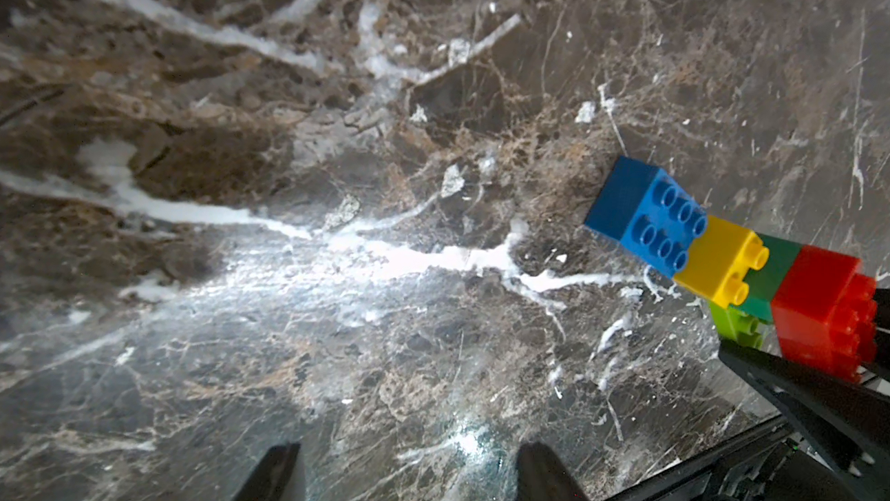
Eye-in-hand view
Q1. How far from the tips of my gripper is the lime green brick at (738,325)? I need it in cm. Reply in plain English.
A1. 21.0cm away.

